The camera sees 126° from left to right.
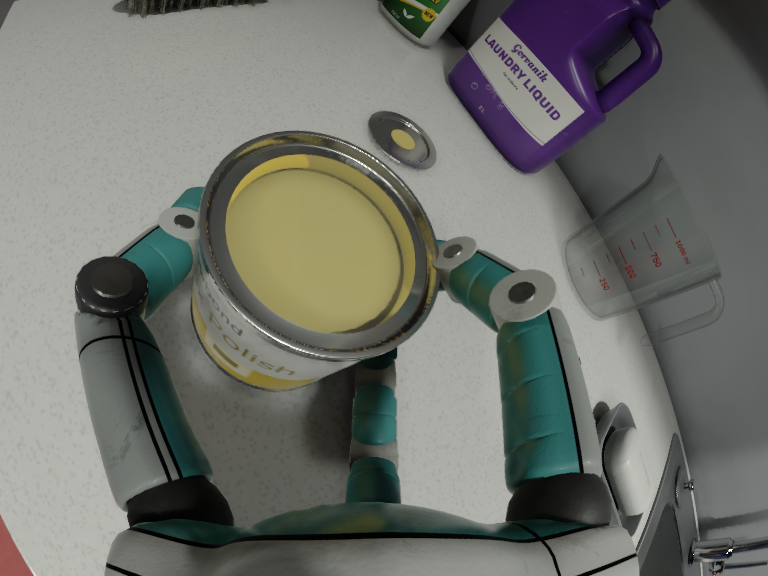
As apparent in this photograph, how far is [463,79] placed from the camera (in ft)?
1.114

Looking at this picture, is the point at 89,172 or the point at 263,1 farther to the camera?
the point at 263,1

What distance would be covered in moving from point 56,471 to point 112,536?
0.035 metres

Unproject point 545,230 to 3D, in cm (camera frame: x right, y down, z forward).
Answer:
(16.8, -6.0, 33.4)

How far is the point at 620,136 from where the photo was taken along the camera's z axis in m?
0.360

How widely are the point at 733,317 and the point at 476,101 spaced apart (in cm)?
44.0

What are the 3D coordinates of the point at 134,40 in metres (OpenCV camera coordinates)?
(-0.193, -0.191, 0.173)

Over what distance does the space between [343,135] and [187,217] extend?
173 millimetres

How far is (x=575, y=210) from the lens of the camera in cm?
40.8

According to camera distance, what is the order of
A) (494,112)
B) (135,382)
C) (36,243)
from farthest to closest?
(494,112)
(36,243)
(135,382)

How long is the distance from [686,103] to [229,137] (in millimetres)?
495

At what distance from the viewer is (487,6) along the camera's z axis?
0.413 meters

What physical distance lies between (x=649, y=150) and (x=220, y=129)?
1.560ft

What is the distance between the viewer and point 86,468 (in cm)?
9.1

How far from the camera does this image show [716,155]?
0.268 metres

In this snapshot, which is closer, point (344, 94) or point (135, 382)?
point (135, 382)

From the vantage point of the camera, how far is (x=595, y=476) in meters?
0.045

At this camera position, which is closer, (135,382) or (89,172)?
(135,382)

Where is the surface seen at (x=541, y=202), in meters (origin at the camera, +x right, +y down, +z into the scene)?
(0.176, -0.095, 0.356)

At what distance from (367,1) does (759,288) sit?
25.99 inches

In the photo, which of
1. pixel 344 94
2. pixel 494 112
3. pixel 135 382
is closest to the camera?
pixel 135 382

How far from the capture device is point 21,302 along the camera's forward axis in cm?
9.7

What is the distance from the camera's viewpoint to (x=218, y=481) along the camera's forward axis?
0.119 meters
